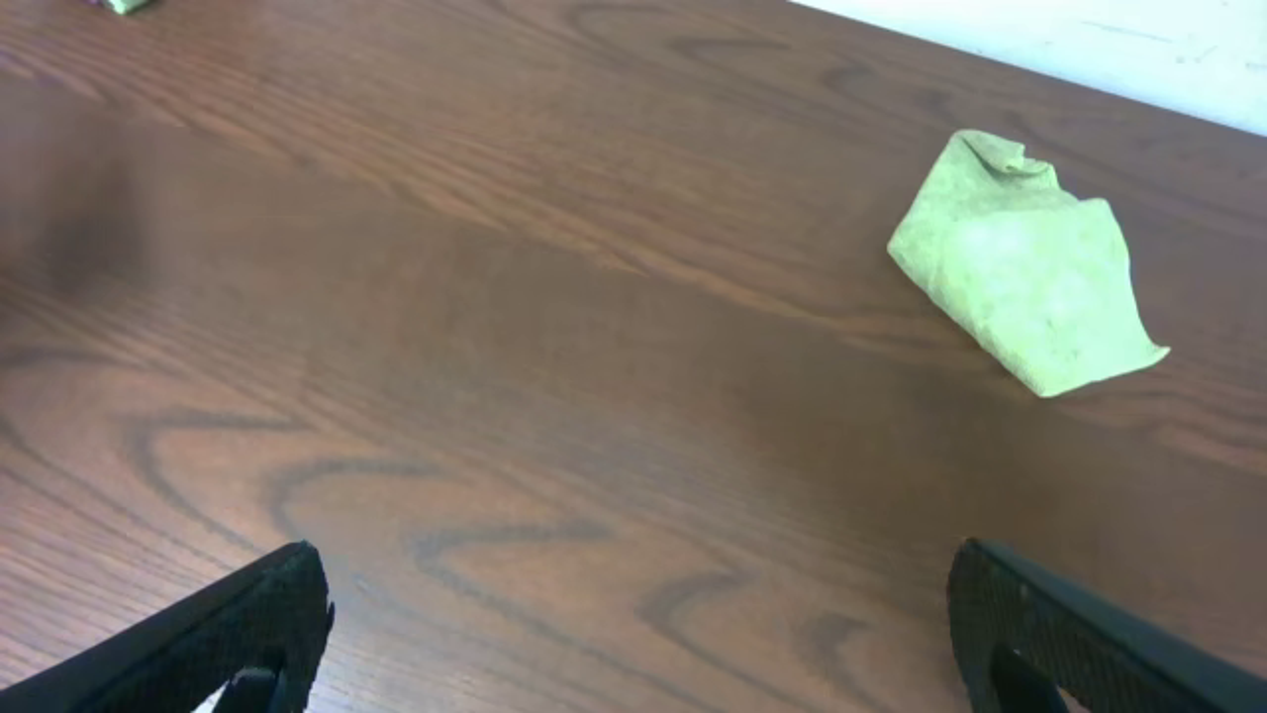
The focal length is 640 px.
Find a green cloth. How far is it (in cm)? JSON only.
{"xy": [1010, 248], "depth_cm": 45.9}
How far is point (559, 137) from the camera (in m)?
0.515
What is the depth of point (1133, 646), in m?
0.063
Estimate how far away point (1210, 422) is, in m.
0.447
